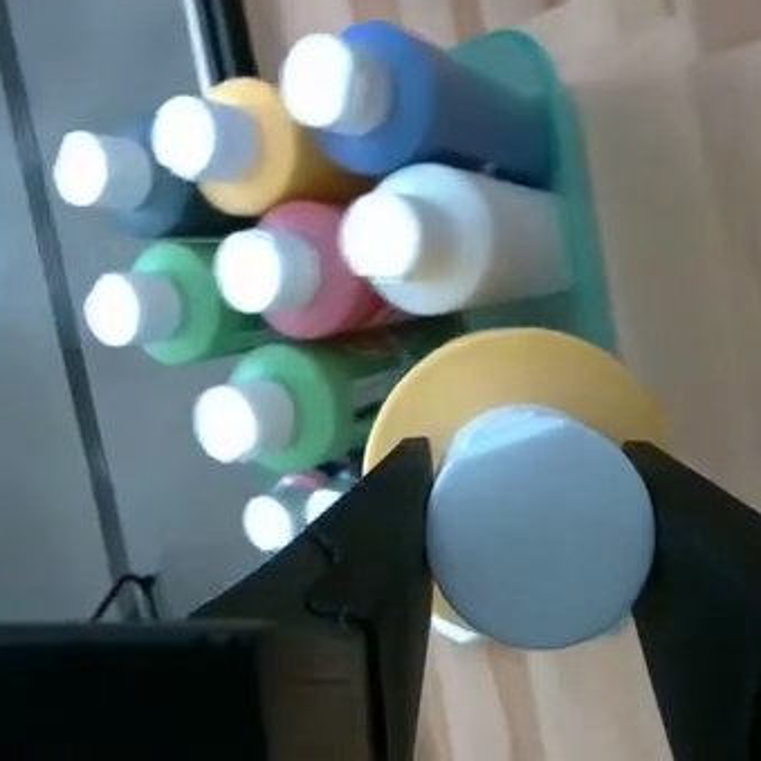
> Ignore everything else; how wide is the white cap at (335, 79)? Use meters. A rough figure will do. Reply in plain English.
I'd estimate 0.03m.
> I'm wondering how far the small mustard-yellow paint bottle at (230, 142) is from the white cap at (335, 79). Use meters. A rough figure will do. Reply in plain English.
About 0.05m, straight-line.
